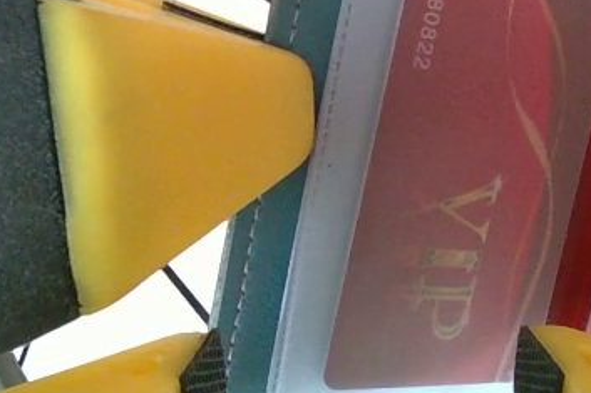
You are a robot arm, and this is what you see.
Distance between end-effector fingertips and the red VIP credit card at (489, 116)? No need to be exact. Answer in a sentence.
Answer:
I estimate 4 centimeters.
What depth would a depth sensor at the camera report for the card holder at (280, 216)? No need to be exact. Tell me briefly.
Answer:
Approximately 10 centimeters.
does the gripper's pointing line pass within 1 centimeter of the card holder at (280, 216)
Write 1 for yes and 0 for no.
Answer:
0
